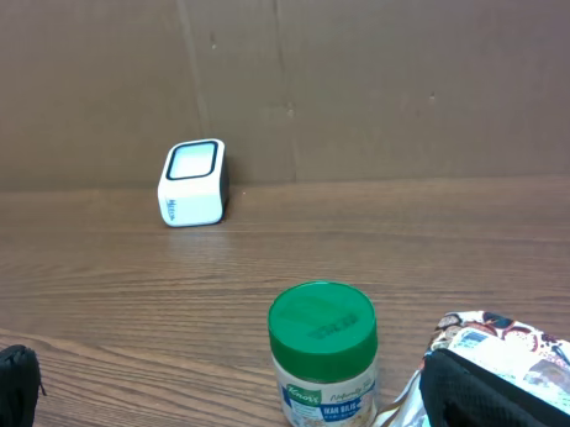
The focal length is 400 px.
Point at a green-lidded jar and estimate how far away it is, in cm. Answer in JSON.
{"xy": [323, 362], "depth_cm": 22.2}
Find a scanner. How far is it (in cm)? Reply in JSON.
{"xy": [194, 184], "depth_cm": 54.5}
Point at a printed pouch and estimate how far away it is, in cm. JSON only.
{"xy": [533, 359], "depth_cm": 24.7}
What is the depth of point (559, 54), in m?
0.450
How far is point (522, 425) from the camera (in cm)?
6.3
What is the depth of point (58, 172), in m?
0.824
